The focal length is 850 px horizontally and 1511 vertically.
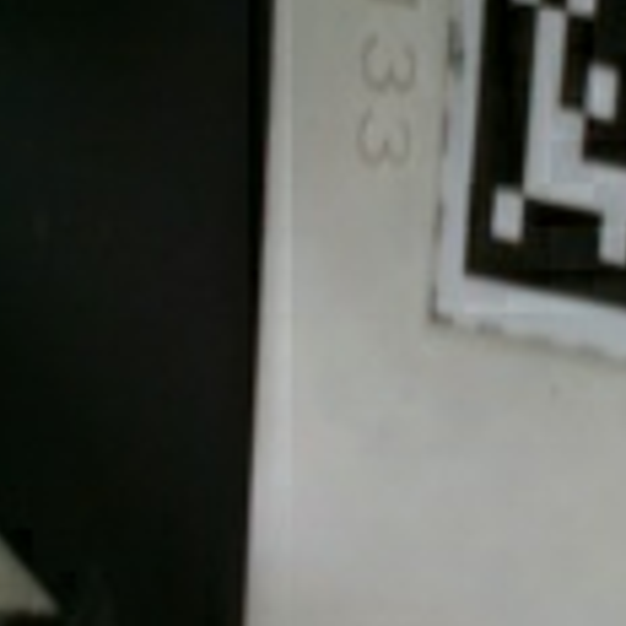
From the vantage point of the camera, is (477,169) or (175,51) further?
(175,51)

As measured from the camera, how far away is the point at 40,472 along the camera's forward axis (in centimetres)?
12.3

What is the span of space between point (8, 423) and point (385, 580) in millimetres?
61

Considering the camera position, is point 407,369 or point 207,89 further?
point 207,89

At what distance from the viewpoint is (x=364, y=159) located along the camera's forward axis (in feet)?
0.257

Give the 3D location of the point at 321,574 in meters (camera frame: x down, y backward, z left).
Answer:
(0.014, -0.085, -0.001)

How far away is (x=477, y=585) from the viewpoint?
0.083m

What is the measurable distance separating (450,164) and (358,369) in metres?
0.014

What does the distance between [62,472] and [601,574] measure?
7.4cm

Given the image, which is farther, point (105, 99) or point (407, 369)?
point (105, 99)

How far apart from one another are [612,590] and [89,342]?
71mm

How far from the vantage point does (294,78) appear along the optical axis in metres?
0.078

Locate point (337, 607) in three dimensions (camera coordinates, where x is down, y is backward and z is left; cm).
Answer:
(1.6, -8.6, -0.2)

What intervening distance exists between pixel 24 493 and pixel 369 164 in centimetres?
6.7

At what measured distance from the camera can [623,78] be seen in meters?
0.073

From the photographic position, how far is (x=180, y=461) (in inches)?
4.70

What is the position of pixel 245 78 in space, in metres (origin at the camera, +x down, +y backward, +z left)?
(-0.017, -0.110, 0.009)

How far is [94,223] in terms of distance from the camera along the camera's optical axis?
0.381 ft

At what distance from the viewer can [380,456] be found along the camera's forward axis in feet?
0.271

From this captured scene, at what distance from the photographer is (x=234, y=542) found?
0.120 meters
